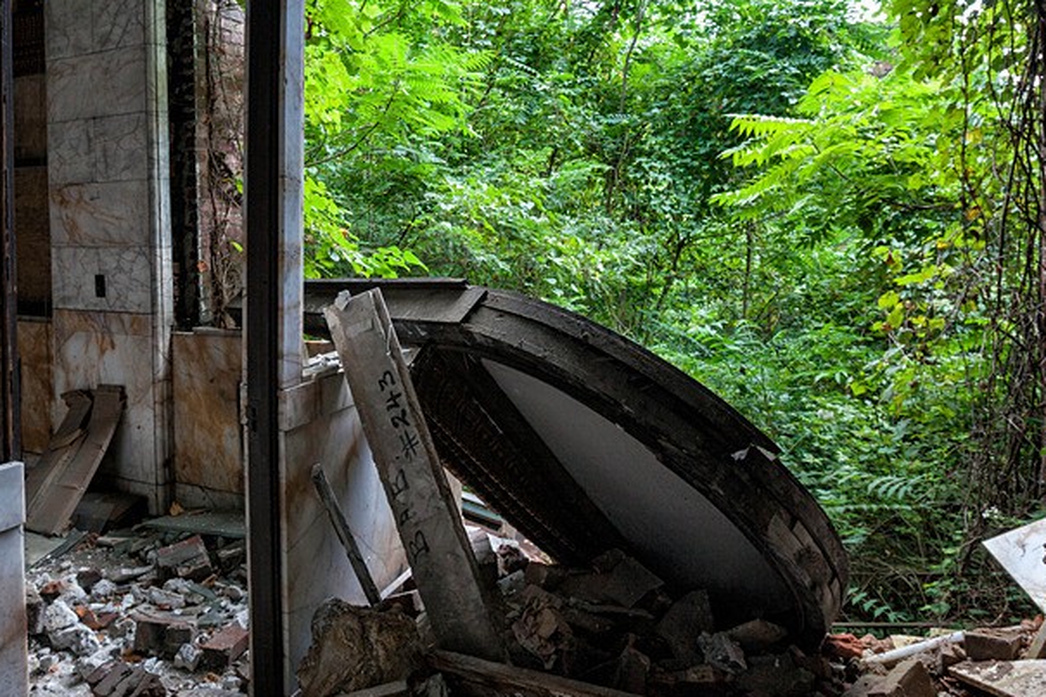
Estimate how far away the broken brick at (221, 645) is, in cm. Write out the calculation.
Edges: (197, 671), (242, 626)
True size ≈ 29.3 cm
Size in the image = √((242 - 197)² + (671 - 626)²) = 64 px
Focal length ≈ 800 px
Depth = focal length × true size / size in the image = 800 × 29.3 / 64 = 366.2 cm
